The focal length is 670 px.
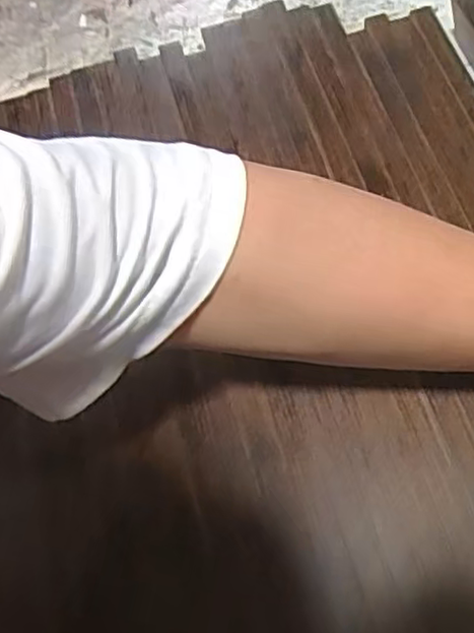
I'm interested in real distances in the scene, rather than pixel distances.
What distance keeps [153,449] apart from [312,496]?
0.084m

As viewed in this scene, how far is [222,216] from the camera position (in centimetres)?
24.1

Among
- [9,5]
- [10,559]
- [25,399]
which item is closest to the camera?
[25,399]

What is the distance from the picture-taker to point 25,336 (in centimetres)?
23.2

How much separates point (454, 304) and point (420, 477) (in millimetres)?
100

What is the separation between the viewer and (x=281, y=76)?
1.463 ft

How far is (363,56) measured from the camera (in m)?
0.444

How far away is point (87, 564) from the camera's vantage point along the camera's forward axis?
33.2 cm

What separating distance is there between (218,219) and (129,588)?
0.614 ft

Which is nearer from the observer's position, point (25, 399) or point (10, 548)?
point (25, 399)

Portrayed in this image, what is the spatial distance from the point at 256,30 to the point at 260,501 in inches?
12.64

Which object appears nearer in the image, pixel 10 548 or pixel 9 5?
pixel 10 548

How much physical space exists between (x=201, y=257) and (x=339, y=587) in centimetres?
16.4

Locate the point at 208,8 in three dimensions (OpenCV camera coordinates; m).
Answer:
(-0.019, -0.246, 0.566)

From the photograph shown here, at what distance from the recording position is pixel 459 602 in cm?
27.9

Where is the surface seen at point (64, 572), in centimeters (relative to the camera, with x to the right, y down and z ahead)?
(-8.2, 12.5, 33.2)

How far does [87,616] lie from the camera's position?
0.319m

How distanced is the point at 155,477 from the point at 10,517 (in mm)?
75

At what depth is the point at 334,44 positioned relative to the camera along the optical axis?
451 millimetres

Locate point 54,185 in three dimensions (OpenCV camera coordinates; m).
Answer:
(-0.057, -0.041, 0.229)

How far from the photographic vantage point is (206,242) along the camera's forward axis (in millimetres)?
242

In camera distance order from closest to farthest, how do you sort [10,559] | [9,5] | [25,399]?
1. [25,399]
2. [10,559]
3. [9,5]
